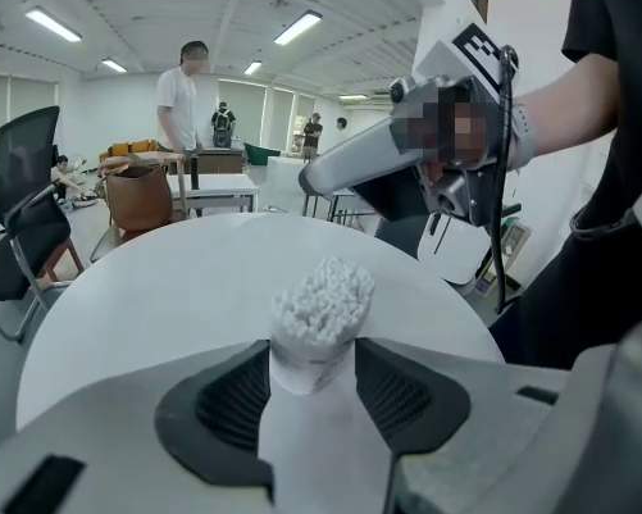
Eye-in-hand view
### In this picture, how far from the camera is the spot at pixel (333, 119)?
497.3 cm

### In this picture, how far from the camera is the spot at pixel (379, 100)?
429.7 cm

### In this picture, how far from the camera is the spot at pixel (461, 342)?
18.6 cm

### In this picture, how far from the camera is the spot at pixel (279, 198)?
357.1 cm

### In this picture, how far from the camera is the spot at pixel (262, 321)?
18.3 cm

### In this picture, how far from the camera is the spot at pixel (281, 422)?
11.0 cm

